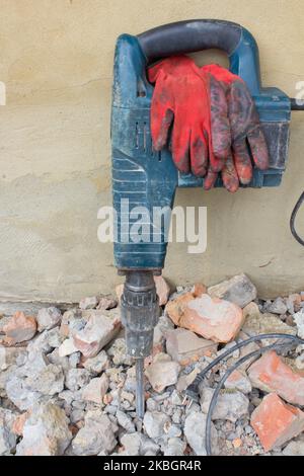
Q1. Planning a pinch grasp on the blue power tool body: how wide is it, in feet?
A1. The blue power tool body: about 0.9 ft.

Q2. how wide is the black rubber handle, more than 0.095 ft?
A2. Yes

Q3. Hey, how wide's the pair of red gloves, in feet?
A3. It's about 0.6 ft across.

Q4. Identify whichever of the blue power tool body and the broken brick at (207, 316) lies farther from the camera.
A4. I'd go with the broken brick.

